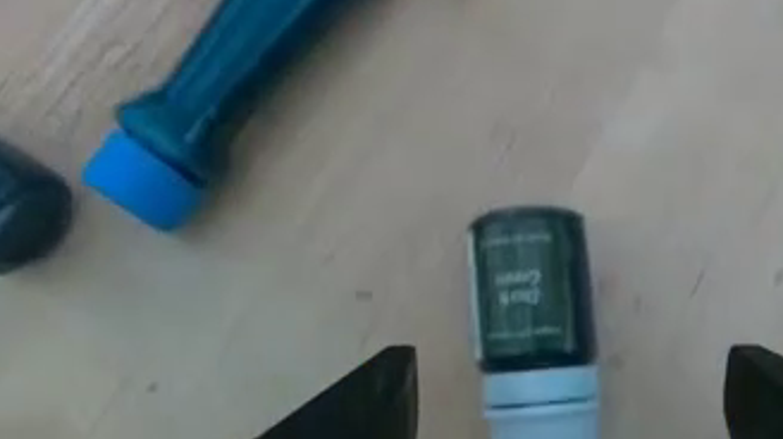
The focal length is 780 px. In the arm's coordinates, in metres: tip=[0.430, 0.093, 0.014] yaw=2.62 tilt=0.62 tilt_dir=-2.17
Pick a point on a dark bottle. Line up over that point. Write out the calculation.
Dark bottle: pixel (531, 330)
Going straight down, the gripper lands at: (565, 375)
Error right in the image: about -0.006 m
Error up in the image: about 0.006 m
Image right, in the arm's axes = (cos(yaw), sin(yaw)) = (cos(2.62), sin(2.62)) = (-0.867, 0.498)
Image up, in the arm's axes = (-sin(yaw), cos(yaw)) = (-0.498, -0.867)
Move = error right * image right + error up * image up = -0.006 * (-0.867, 0.498) + 0.006 * (-0.498, -0.867) = (0.002, -0.008) m
Target = tip + move = (0.430, 0.093) + (0.002, -0.008) = (0.432, 0.085) m
Length of the move = sqrt(0.002^2 + (-0.008)^2) = 0.008 m
Lined up already (within 0.02 m)? 0.008 < 0.02, so yes
